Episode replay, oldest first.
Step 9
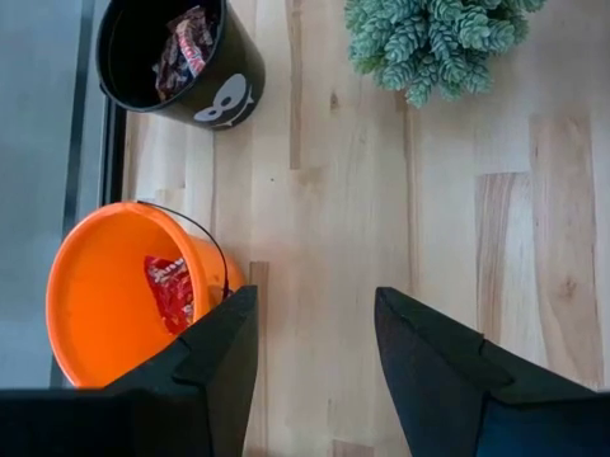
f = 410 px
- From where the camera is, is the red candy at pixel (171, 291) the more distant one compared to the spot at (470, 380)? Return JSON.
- {"estimate": true}
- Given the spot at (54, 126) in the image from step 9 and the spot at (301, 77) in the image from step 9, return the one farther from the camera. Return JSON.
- {"estimate": "spot at (54, 126) in the image from step 9"}
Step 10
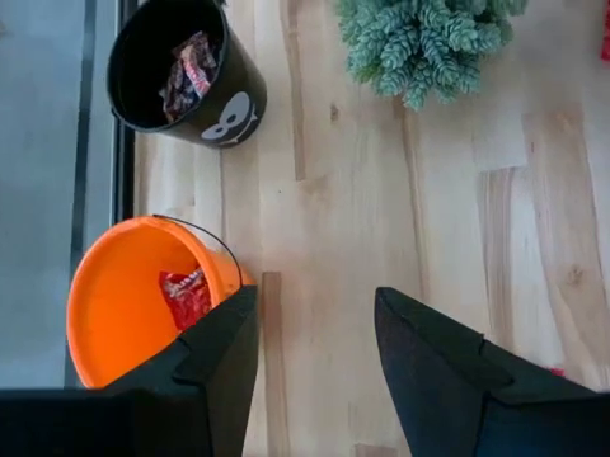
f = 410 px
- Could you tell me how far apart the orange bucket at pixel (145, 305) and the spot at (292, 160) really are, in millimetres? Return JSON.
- {"estimate_mm": 220}
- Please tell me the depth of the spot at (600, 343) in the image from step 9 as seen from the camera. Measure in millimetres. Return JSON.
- {"estimate_mm": 327}
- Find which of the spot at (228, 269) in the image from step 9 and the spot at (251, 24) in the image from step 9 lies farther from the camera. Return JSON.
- {"estimate": "spot at (251, 24) in the image from step 9"}
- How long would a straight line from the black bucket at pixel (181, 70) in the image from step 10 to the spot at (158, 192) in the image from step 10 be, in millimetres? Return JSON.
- {"estimate_mm": 156}
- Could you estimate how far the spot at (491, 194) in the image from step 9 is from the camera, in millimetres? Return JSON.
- {"estimate_mm": 364}
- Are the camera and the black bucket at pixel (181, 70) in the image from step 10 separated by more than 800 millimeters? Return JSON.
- {"estimate": false}
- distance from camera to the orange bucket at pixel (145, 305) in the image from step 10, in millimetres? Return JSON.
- {"estimate_mm": 420}
